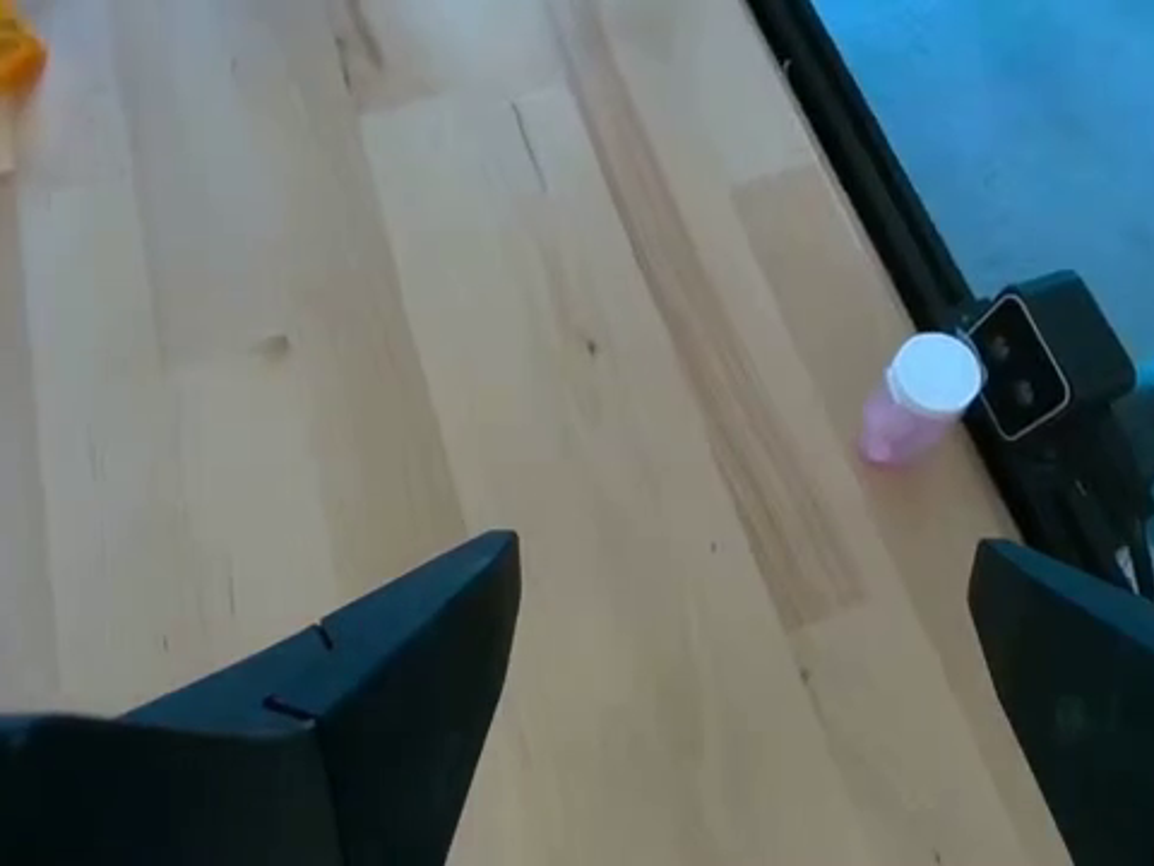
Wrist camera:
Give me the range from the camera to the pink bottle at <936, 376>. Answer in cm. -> 23.8 centimetres.
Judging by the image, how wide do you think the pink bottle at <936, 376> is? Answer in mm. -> 24 millimetres.
